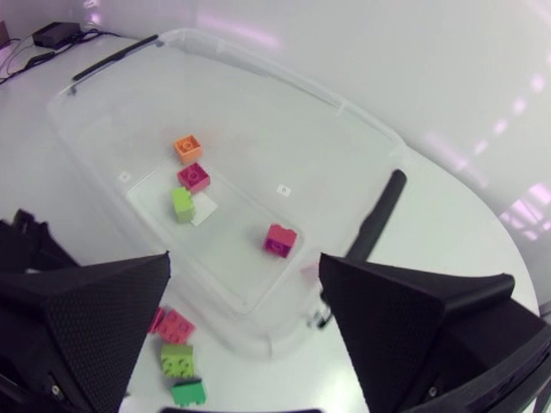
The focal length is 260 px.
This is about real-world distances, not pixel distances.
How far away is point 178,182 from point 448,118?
0.519 metres

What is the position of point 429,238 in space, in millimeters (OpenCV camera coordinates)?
(263, 56, 386)

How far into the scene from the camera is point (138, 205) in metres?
0.312

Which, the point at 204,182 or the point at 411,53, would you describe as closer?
the point at 204,182

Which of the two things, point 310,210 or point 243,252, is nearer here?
point 243,252

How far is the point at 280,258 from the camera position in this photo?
318mm

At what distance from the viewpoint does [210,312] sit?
0.870 feet

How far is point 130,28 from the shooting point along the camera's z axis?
551mm

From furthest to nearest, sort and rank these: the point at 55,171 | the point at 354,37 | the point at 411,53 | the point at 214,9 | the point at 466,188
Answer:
the point at 466,188 > the point at 214,9 > the point at 354,37 > the point at 411,53 > the point at 55,171

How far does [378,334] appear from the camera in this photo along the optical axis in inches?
2.60

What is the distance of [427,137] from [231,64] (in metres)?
0.443

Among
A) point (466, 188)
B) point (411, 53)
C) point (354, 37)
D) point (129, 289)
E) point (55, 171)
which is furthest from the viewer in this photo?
point (466, 188)

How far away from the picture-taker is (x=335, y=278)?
96 millimetres

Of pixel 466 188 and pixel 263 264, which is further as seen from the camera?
pixel 466 188

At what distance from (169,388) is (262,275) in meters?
0.171

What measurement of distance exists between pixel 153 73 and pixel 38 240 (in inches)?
8.46

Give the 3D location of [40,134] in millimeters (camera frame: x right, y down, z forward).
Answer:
(-444, -133, 333)

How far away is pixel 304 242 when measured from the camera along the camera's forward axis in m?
0.337

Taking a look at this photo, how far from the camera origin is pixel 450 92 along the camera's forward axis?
1.268 ft

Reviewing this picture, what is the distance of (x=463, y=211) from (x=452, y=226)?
0.067 metres

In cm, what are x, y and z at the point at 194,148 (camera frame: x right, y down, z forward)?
(-11.4, -8.2, 35.2)

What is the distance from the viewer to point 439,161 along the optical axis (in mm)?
506

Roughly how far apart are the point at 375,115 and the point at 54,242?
22.93 inches
